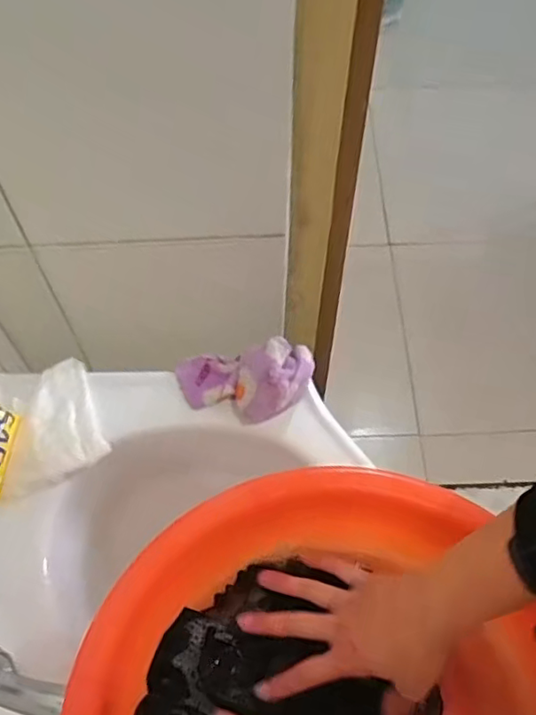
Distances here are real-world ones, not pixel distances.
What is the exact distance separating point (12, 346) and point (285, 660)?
480 mm

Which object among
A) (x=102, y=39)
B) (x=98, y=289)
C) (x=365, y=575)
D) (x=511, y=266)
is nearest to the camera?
(x=365, y=575)

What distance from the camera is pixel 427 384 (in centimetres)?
178.3

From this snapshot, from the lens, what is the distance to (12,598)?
0.522m

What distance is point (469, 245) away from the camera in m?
1.662

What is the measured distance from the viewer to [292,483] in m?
0.468

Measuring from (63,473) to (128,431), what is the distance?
7.4 centimetres

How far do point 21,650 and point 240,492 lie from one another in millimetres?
249

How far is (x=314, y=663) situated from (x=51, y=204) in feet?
1.492

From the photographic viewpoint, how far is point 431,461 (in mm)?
1310

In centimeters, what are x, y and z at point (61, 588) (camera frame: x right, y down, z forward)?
(-18.9, 21.5, 53.4)

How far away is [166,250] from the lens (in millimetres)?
638

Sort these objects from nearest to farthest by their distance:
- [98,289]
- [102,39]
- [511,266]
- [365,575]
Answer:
1. [365,575]
2. [102,39]
3. [98,289]
4. [511,266]

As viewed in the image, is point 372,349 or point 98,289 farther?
point 372,349

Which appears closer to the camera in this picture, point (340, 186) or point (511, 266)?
point (340, 186)

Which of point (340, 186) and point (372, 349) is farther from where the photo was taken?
point (372, 349)

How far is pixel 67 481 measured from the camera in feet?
1.885

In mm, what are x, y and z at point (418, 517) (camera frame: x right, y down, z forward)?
(117, 126, 456)

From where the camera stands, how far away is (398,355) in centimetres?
182.0

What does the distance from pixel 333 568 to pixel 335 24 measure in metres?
0.568

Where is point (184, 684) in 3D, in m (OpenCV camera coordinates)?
(-0.065, 0.257, 0.441)

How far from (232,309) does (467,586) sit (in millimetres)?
447

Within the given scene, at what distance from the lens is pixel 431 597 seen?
0.375 metres
